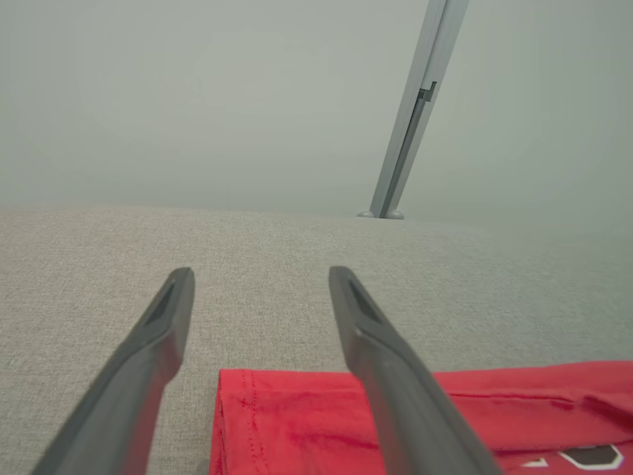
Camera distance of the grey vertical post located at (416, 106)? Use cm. around 69.9 centimetres
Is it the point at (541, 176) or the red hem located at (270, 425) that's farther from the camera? the point at (541, 176)
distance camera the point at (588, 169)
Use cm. around 84.2 centimetres
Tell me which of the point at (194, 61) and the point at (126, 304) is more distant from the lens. the point at (194, 61)
